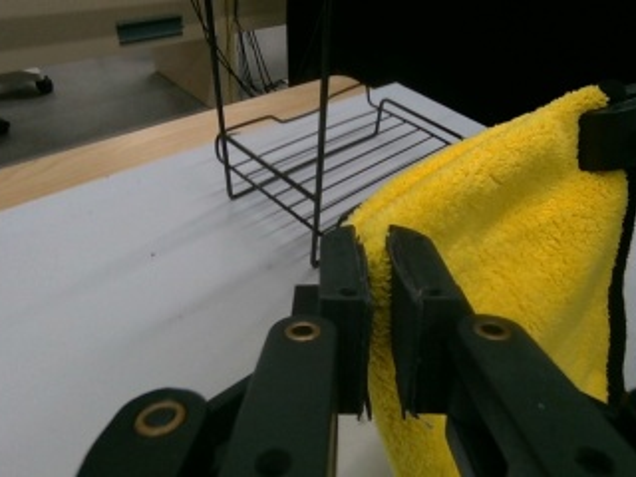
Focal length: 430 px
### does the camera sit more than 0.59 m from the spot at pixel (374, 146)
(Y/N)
N.

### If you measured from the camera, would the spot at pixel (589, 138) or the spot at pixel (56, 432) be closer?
The spot at pixel (589, 138).

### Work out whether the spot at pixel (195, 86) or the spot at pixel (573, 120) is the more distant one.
The spot at pixel (195, 86).

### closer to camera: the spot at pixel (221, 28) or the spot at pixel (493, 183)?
The spot at pixel (493, 183).

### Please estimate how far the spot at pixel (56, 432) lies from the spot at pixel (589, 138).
0.279 m.

